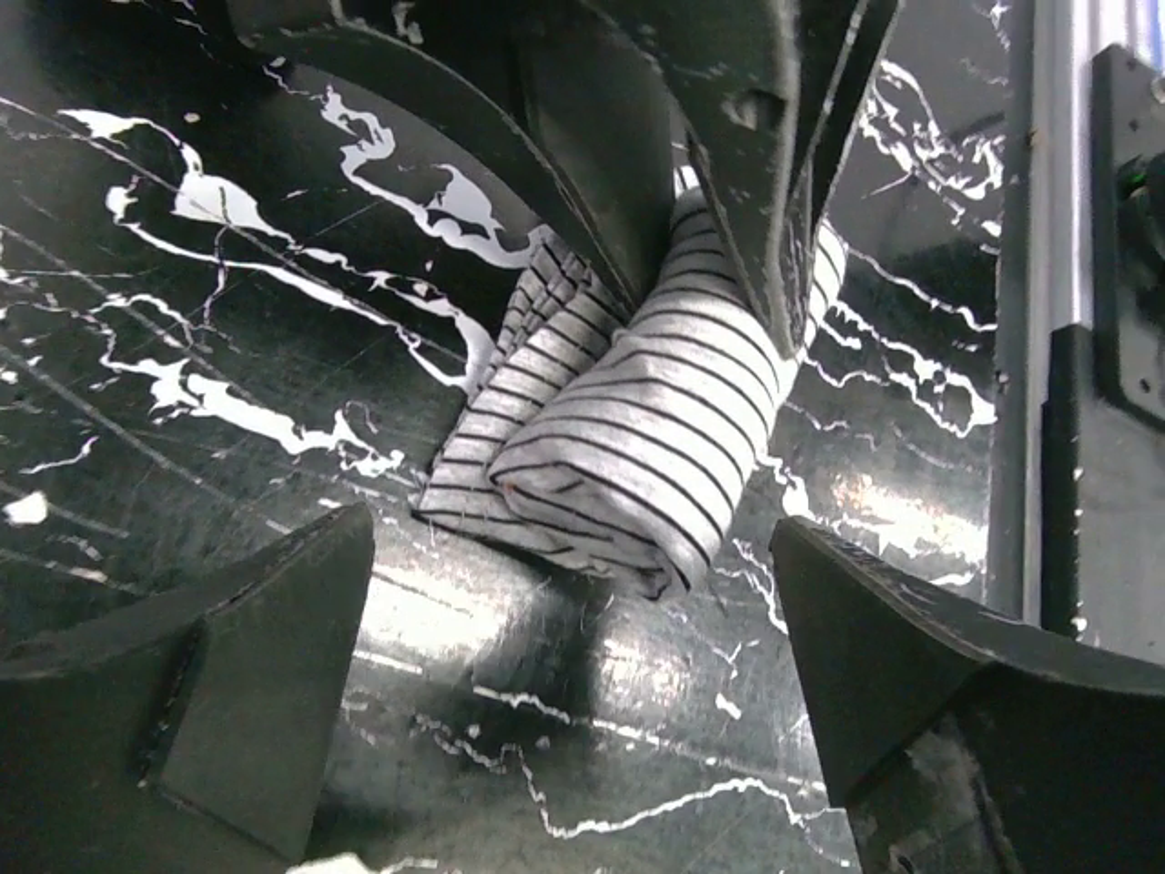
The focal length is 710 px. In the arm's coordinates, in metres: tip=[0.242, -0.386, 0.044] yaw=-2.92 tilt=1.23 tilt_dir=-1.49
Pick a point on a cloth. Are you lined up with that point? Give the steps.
Cloth: pixel (601, 454)
Spot straight below the gripper: (576, 535)
Error right in the image ≈ -0.002 m
Error up in the image ≈ 0.012 m
Image right, in the arm's axes = (cos(yaw), sin(yaw)) = (cos(-2.92), sin(-2.92)) = (-0.976, -0.220)
Image up, in the arm's axes = (-sin(yaw), cos(yaw)) = (0.220, -0.976)
Move = error right × image right + error up × image up = -0.002 × (-0.976, -0.220) + 0.012 × (0.220, -0.976) = (0.005, -0.011) m
Target = tip + move = (0.242, -0.386) + (0.005, -0.011) = (0.247, -0.397) m
Distance to move = √(0.005² + (-0.011)²) = 0.012 m
Lined up (within 0.02 m)? 0.012 < 0.02, so yes
